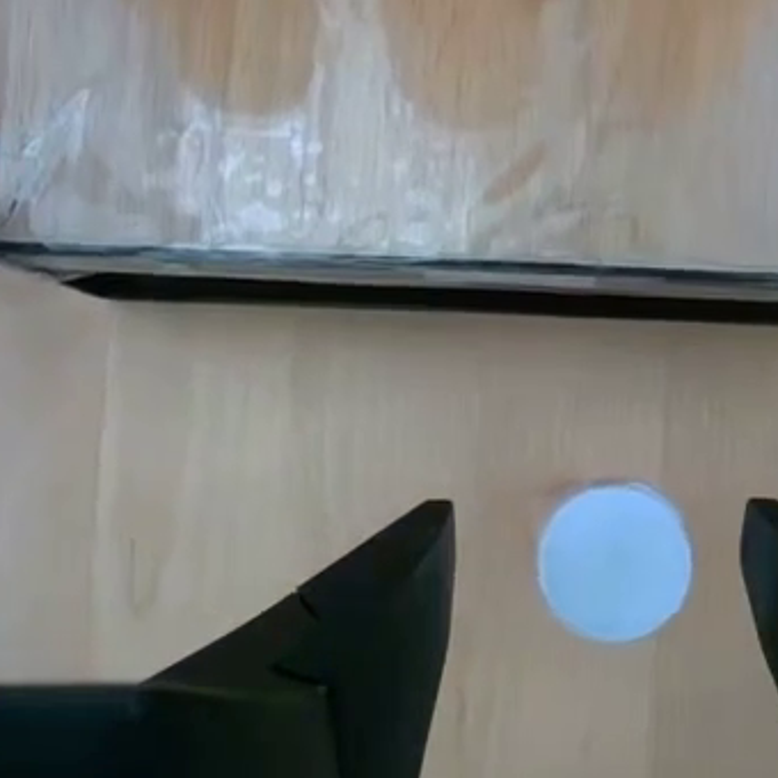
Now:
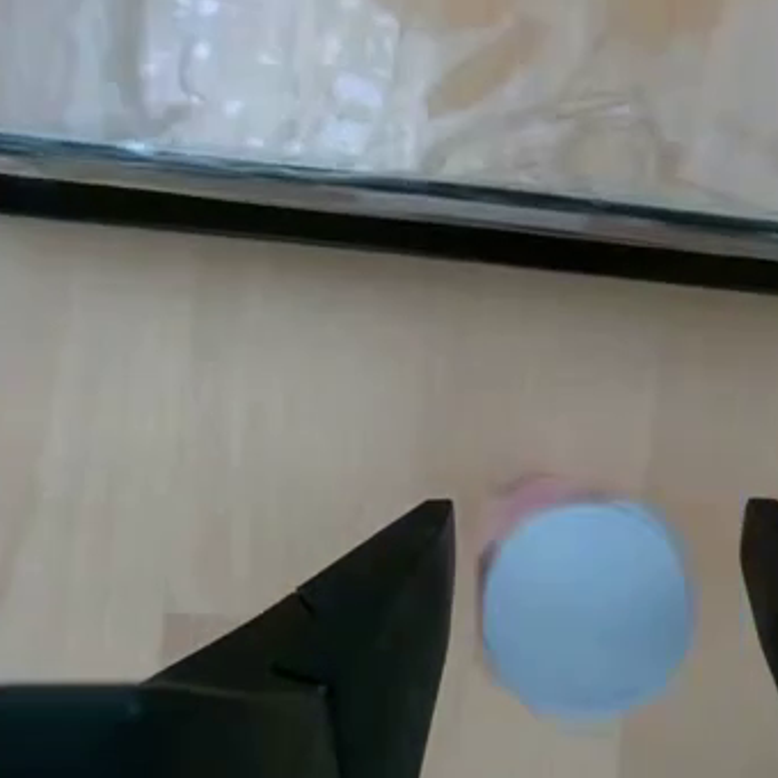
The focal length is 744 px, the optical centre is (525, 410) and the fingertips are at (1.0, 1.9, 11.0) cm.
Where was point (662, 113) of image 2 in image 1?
[645, 199]
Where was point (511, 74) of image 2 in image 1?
[533, 180]
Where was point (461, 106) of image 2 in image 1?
[498, 205]
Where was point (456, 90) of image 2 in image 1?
[494, 194]
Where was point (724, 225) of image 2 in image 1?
[701, 277]
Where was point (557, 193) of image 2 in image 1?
[573, 262]
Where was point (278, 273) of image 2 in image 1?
[363, 333]
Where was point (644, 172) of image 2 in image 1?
[636, 243]
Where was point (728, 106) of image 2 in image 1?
[696, 190]
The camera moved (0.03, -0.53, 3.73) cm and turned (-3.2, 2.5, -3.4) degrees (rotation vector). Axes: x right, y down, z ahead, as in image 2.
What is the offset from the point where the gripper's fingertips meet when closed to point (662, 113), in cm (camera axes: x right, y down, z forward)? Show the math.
In image 1: (645, 199)
Lens distortion: small
With the camera's turn undone = (645, 199) rotated by (3.2, -2.5, 3.4) degrees = (627, 162)
Shift in y = 162 - 113 = 49 px
Pixels from centre = 162 - 410 = -248 px
Depth = (focal length · move down - pixels from centre · move ahead) / shift = (744 · (-0.53) - (-248) · 3.73) / 49 = (-394.32 - (-925.04)) / 49 = 530.72 / 49 = 10.8 cm
Right of the camera = (x - centre x) · depth / focal length = (662 - 525) · 10.8 / 744 = 2.0 cm
Down from the camera = (y - centre y) · depth / focal length = (113 - 410) · 10.8 / 744 = -4.3 cm
Offset = (right, down, depth) - fingertips = (2.0, -4.3, 10.8) - (1.0, 1.9, 11.0) = (1.0, -6.2, -0.2) cm
If I closed now, would that point be between the fingertips? no
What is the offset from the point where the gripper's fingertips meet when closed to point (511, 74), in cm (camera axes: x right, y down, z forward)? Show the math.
In image 1: (533, 180)
Lens distortion: small
With the camera's turn undone = (533, 180) rotated by (3.2, -2.5, 3.4) degrees = (516, 134)
Shift in y = 134 - 74 = 60 px
Pixels from centre = 134 - 410 = -276 px
Depth = (focal length · move down - pixels from centre · move ahead) / shift = (744 · (-0.53) - (-276) · 3.73) / 60 = (-394.32 - (-1029.48)) / 60 = 635.16 / 60 = 10.6 cm
Right of the camera = (x - centre x) · depth / focal length = (511 - 525) · 10.6 / 744 = -0.2 cm
Down from the camera = (y - centre y) · depth / focal length = (74 - 410) · 10.6 / 744 = -4.8 cm
Offset = (right, down, depth) - fingertips = (-0.2, -4.8, 10.6) - (1.0, 1.9, 11.0) = (-1.2, -6.7, -0.4) cm
If I closed now, would that point be between the fingertips? no
